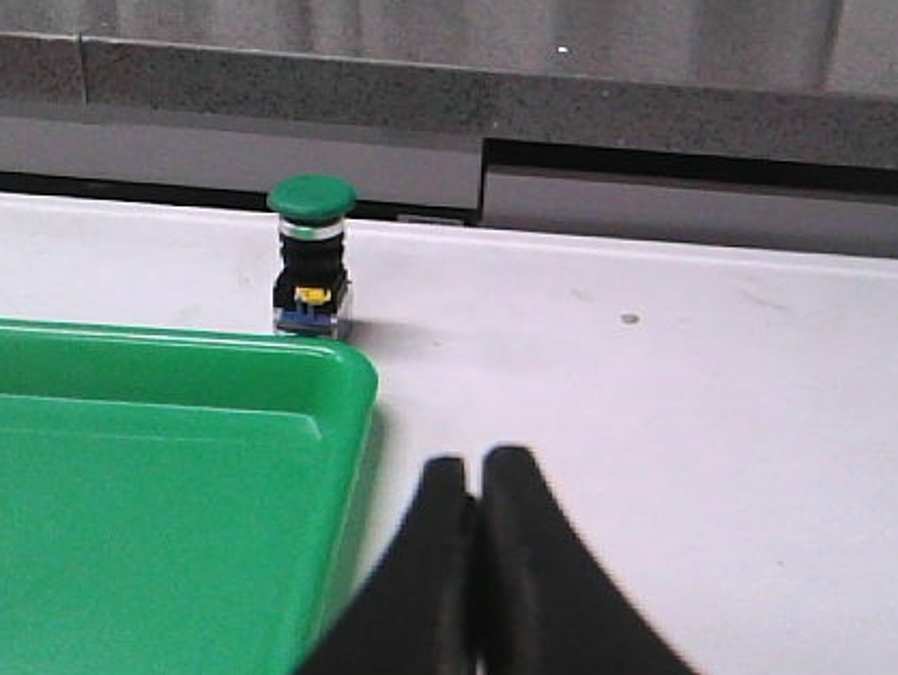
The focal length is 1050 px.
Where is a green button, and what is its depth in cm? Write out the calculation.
Location: (301, 198)
Endpoints: (269, 199), (355, 199)
Span in pixels = 355 - 269 = 86 px
True span ≈ 3.7 cm
Distance = focal length × true span / span in pixels = 1050 × 3.7 / 86 = 45.2 cm
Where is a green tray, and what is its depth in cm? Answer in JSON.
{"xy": [69, 532], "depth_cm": 37.6}
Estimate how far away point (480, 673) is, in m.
0.093
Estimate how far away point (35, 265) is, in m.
0.551
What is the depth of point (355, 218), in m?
0.624
